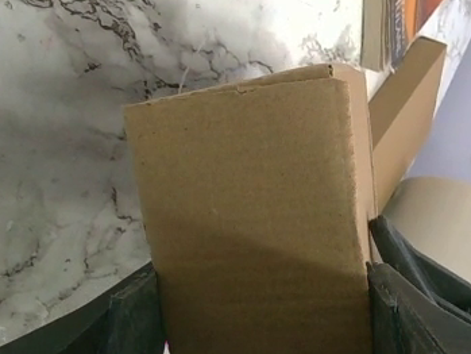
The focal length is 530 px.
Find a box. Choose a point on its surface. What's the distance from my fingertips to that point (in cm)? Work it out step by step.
Where the fingertips would meet: pixel (265, 271), depth ~ 14.9 cm
Box: pixel (254, 170), depth ~ 12.0 cm
Ahead = object depth - fingertip depth = 12.0 - 14.9 = -2.9 cm
Right of the fingertips ~ -0.1 cm
Down from the fingertips ~ -2.6 cm
Total distance = sqrt(ahead**2 + right**2 + down**2) = sqrt((-2.9)**2 + (-0.1)**2 + (-2.6)**2) = 3.9 cm
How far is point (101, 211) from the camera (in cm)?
23.9
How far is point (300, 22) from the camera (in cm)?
32.6
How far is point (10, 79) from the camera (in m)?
0.174
